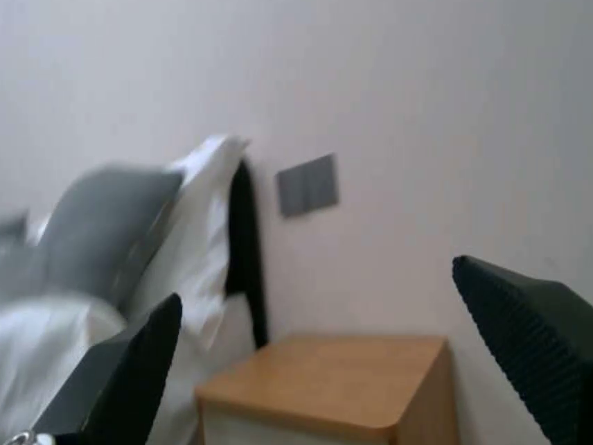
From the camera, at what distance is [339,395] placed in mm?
506

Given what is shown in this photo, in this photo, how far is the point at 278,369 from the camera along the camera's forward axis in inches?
25.82

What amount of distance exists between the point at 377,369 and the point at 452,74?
1.463ft

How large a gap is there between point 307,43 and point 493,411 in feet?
2.41

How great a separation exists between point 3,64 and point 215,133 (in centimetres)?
194.7

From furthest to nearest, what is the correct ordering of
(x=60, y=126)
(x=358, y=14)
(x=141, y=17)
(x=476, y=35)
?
(x=60, y=126)
(x=141, y=17)
(x=358, y=14)
(x=476, y=35)

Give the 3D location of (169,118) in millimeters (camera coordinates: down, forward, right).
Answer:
(-271, 1181, -444)

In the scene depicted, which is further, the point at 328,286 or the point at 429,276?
the point at 328,286

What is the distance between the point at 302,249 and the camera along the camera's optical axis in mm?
891

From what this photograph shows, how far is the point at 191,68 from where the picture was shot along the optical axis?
3.610 ft

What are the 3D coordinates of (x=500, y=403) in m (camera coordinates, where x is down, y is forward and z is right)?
(0.261, 0.639, 0.392)

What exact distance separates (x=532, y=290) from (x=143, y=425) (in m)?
0.11

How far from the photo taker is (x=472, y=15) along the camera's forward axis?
0.63 metres

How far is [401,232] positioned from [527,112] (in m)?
0.28

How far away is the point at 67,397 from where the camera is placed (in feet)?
0.27

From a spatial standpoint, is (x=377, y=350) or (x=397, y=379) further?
(x=377, y=350)

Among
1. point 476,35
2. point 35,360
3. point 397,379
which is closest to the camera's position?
point 35,360

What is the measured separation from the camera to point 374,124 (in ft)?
2.49

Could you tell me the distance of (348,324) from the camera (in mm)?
818

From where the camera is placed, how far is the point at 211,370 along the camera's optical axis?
75.2 centimetres

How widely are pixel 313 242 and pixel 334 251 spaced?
0.06m

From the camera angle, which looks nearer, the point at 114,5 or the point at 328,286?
the point at 328,286

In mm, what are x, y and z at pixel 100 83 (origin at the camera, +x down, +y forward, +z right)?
(-448, 1446, -841)
